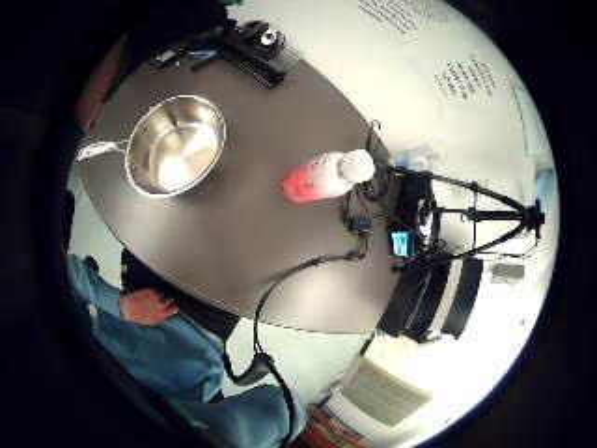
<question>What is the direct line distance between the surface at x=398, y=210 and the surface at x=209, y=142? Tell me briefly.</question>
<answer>Best guess: 675 mm.</answer>
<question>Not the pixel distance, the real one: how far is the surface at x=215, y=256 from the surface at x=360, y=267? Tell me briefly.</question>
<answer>Close to 416 mm.</answer>
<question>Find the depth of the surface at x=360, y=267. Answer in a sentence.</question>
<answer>It's about 427 mm away.</answer>
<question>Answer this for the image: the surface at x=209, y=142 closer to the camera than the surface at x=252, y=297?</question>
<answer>yes</answer>
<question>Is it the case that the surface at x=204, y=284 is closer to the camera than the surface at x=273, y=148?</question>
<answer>yes</answer>
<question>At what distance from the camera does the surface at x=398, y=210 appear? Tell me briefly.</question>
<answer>538 mm, roughly.</answer>
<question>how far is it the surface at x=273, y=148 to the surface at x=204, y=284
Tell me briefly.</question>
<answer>Best guess: 320 mm.</answer>
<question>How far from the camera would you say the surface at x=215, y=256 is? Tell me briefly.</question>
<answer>233 mm from the camera.</answer>
